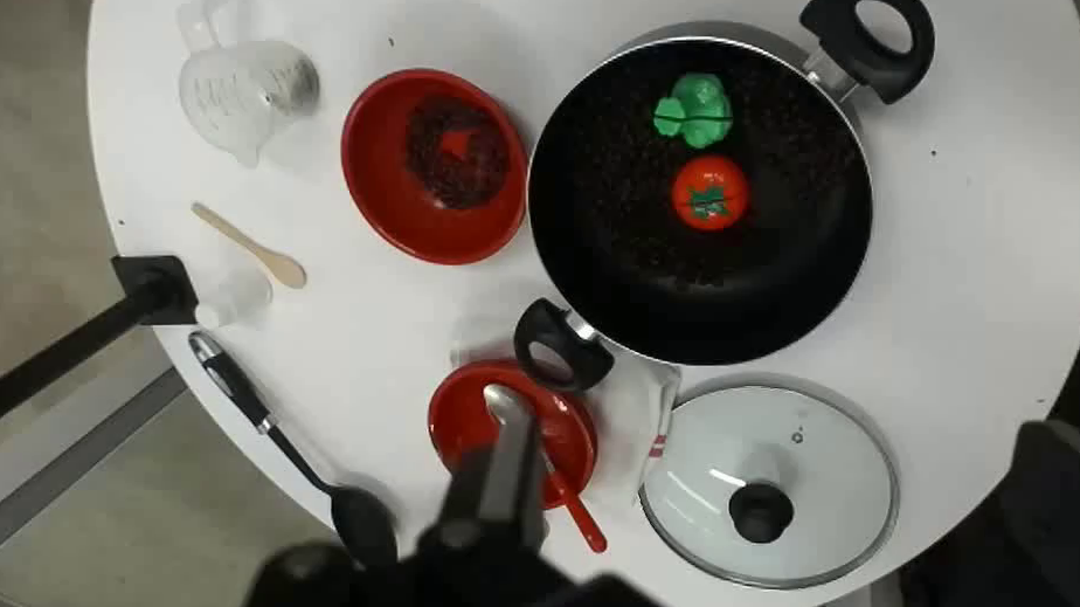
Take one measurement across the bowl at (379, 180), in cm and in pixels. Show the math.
True size: about 16.2 cm
Edges: (434, 69), (434, 262)
Apparent size = 262 - 69 = 193 px
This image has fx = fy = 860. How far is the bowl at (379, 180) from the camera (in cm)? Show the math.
Depth = focal length * true size / apparent size = 860 * 16.2 / 193 = 72.2 cm
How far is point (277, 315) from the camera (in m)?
0.881
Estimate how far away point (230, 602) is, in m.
2.191
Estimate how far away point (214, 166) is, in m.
0.810
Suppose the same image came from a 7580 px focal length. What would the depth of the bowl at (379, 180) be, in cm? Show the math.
Depth = focal length * true size / apparent size = 7580 * 16.2 / 193 = 636.2 cm
